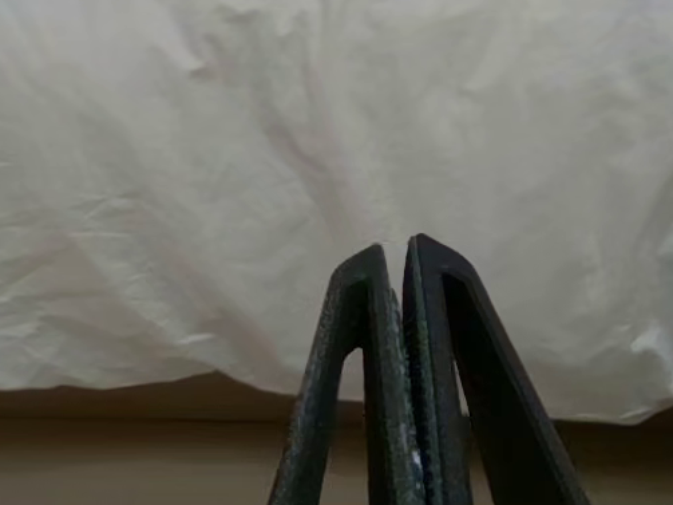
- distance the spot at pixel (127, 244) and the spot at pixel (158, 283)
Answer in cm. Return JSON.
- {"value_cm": 4.1}
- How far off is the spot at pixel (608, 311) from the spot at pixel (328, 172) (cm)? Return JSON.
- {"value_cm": 24.9}
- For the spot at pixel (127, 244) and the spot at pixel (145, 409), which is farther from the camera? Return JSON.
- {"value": "spot at pixel (145, 409)"}
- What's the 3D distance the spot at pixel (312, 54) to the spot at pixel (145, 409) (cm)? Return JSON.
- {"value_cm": 51.1}
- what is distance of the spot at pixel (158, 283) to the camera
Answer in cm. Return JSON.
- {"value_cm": 70.4}
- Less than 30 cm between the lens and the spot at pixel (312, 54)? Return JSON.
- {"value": false}
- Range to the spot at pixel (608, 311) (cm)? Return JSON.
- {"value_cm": 69.7}
